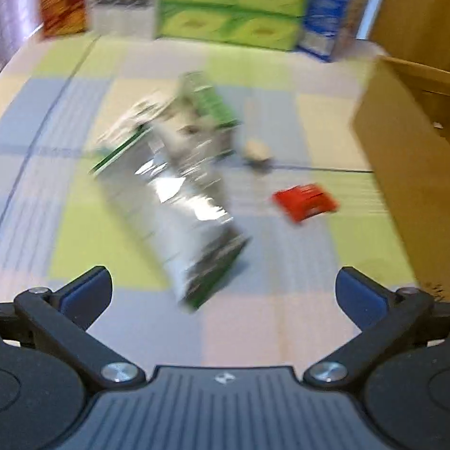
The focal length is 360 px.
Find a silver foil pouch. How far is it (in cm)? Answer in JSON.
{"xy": [179, 205], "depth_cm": 31.1}
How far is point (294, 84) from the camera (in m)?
0.586
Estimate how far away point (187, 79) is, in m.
0.453
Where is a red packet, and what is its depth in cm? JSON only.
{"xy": [305, 204], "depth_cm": 38.3}
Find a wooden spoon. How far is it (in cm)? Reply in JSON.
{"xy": [256, 152], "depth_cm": 43.7}
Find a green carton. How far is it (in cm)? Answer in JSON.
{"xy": [205, 107], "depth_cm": 41.6}
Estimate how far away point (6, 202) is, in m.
0.350
